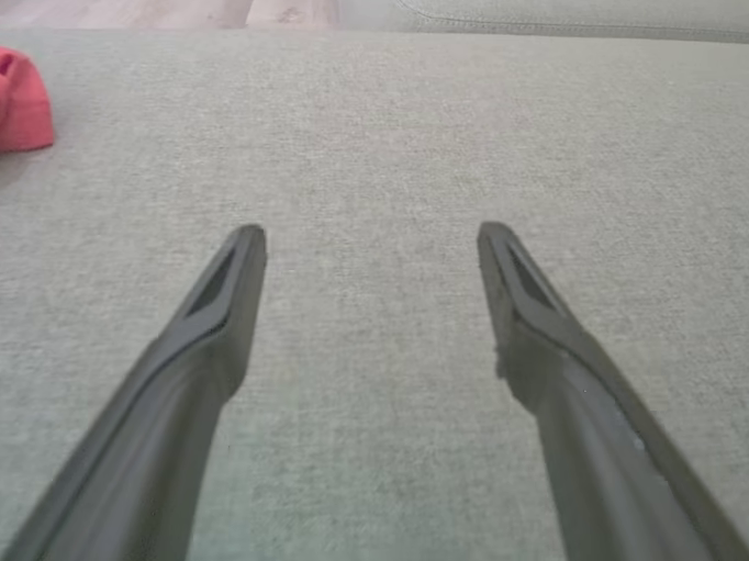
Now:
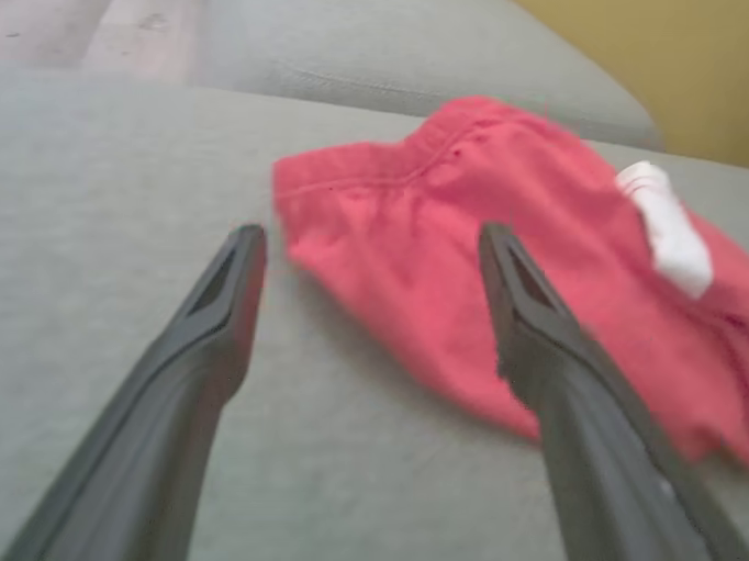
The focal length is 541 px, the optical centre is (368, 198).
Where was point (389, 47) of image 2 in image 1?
out of view
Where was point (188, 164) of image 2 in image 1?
[370, 71]
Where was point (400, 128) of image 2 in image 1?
[545, 40]
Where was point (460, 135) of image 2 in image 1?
moved
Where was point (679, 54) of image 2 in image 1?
out of view
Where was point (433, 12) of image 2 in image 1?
out of view
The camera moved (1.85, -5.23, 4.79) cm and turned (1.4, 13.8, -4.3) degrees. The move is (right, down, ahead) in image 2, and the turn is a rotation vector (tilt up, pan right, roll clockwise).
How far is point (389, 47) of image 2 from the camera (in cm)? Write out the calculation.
In image 1: out of view, so can't triangulate
Estimated depth ~ 59.1 cm
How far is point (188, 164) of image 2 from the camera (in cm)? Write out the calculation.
In image 1: (370, 71)
Lens distortion: small
Without the rotation = (370, 71) rotated by (-1.4, -13.8, 4.3) degrees = (247, 77)
Parallax in y = 77 - 164 = -87 px
Pixels from centre = 77 - 198 = -121 px
Depth = (focal length * move down - pixels from centre * move ahead) / parallax = (541 * (-5.23) - (-121) * 4.79) / (-87) = (-2829.43 - (-579.59)) / (-87) = -2249.84 / (-87) = 25.9 cm
